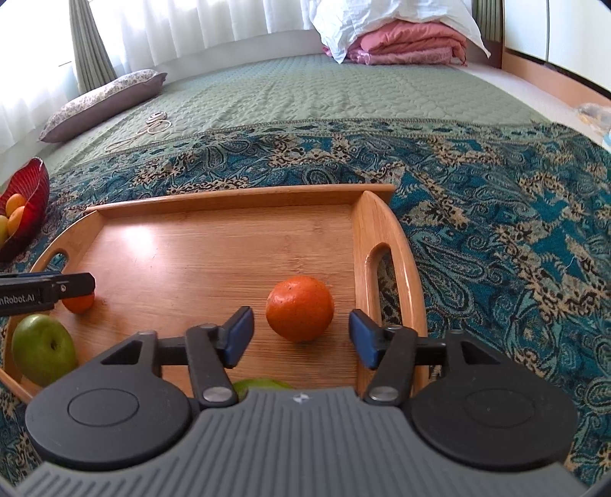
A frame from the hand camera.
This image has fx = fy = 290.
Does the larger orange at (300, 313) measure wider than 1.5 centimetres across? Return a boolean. true
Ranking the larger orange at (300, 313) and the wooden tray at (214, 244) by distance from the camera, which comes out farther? wooden tray
